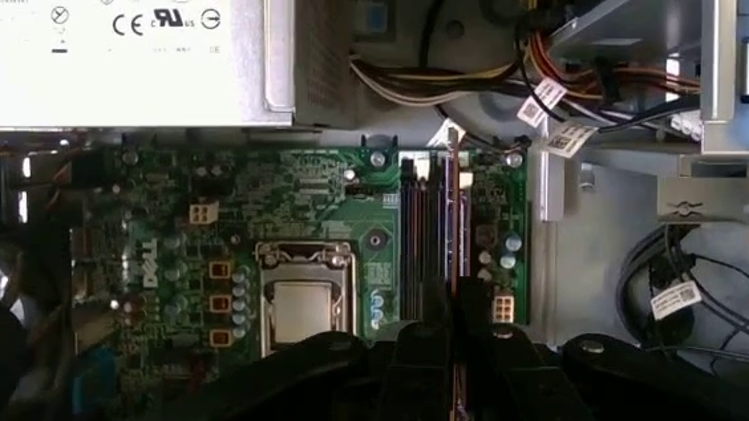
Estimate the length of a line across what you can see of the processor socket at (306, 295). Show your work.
True span ≈ 4.9 cm
Edges: (262, 298), (355, 292)
Span in the image = √((355 - 262)² + (298 - 292)²) = 93 px
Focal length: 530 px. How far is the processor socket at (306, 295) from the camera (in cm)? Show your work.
Distance = focal length · true span / span in the image = 530 · 4.9 / 93 = 27.9 cm
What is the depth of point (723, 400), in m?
0.087
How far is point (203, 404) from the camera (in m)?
0.088
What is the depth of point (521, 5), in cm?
28.8
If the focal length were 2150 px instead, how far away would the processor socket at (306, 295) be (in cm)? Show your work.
Distance = focal length · true span / span in the image = 2150 · 4.9 / 93 = 113.3 cm
